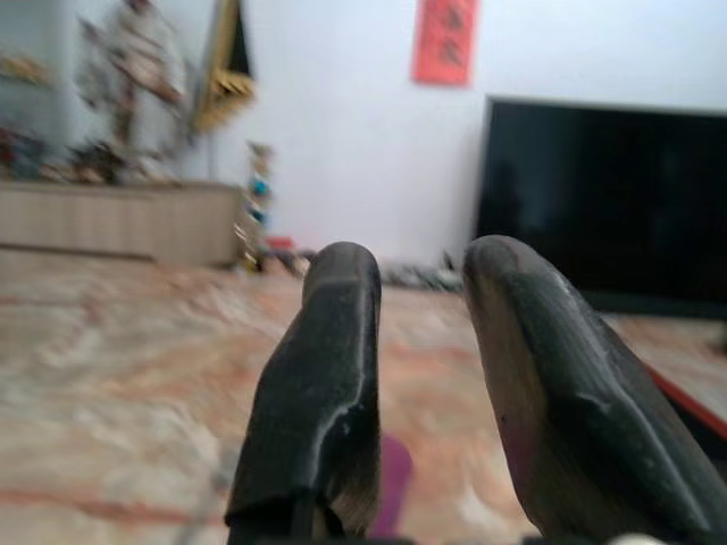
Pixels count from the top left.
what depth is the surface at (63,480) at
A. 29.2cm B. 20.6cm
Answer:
A. 29.2cm
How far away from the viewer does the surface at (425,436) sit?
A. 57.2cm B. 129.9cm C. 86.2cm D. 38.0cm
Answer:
D. 38.0cm
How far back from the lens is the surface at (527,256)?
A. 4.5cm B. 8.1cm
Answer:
B. 8.1cm
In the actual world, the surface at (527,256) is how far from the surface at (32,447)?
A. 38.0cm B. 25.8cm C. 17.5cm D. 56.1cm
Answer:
A. 38.0cm
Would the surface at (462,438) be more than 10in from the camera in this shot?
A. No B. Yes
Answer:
B. Yes
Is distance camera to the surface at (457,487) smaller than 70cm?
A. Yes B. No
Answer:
A. Yes
